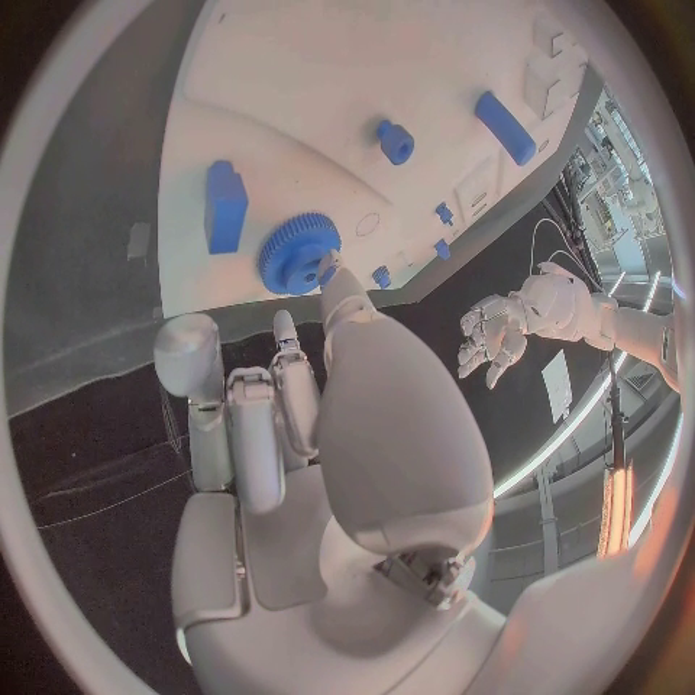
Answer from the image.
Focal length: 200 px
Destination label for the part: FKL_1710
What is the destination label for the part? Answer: FKL_1710
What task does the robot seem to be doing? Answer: The robot seems to be handling or placing blue parts on a pale board.
which is deeper point x=301, y=174 or point x=364, y=191 Answer: point x=364, y=191
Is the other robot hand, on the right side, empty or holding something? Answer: It looks empty
Estimate the camera's range to the blue block seen at x=225, y=207. Answer: about 0.052 metres
Figure out whether the gear seen at x=300, y=254 or point x=261, y=207 is nearer the camera. Answer: point x=261, y=207
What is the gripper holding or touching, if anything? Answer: A fingertip appears to be touching the large blue gear.
